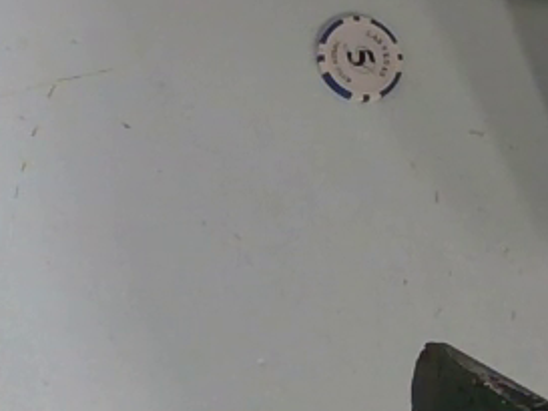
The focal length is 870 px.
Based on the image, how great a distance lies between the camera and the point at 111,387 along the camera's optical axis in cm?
34.1

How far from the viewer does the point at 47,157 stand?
0.353 m

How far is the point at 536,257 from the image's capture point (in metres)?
0.408

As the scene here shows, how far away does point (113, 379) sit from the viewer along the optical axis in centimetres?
34.2

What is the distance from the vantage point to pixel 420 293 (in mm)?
388

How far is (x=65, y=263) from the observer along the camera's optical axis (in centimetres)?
34.6

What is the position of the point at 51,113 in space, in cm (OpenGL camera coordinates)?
(-9.4, 3.9, -35.7)

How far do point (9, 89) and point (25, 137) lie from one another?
0.022 meters

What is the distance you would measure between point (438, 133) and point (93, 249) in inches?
6.55

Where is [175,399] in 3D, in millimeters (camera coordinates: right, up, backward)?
(-41, -80, -347)

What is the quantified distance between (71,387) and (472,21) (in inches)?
9.88

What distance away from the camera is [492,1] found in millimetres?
430

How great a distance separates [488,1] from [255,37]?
11.7 centimetres

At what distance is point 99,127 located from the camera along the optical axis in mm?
362

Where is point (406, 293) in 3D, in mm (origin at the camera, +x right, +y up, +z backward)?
(56, -39, -386)

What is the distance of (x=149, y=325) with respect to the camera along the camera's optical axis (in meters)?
0.350

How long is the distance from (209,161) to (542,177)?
157mm
